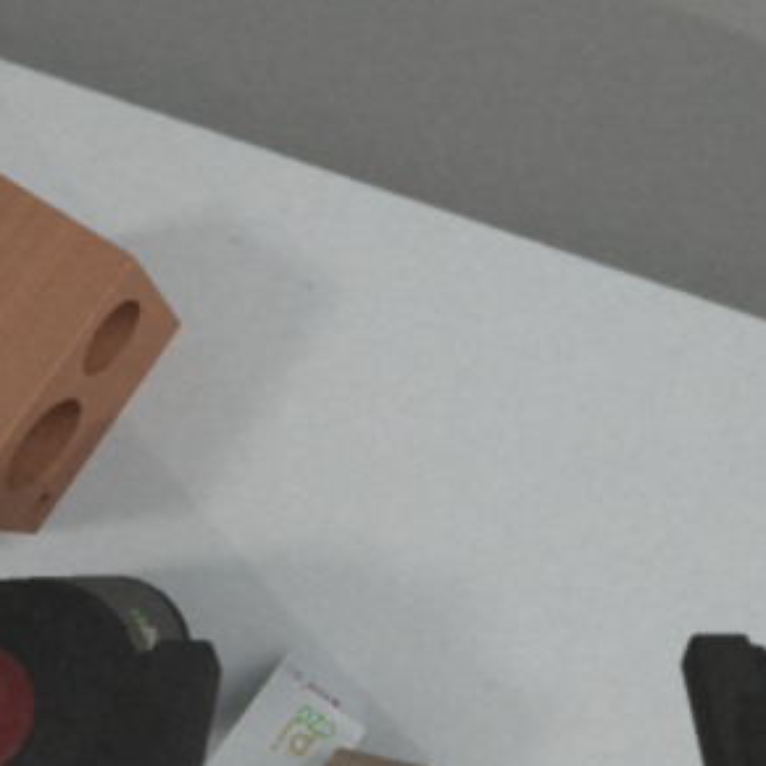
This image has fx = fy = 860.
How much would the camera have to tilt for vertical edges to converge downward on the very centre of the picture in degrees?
12
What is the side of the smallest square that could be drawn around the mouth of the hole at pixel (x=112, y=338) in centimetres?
3
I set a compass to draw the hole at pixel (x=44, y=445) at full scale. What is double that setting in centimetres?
3
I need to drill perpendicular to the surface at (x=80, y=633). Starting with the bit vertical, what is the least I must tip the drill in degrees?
58
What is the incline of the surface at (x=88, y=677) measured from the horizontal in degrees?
58
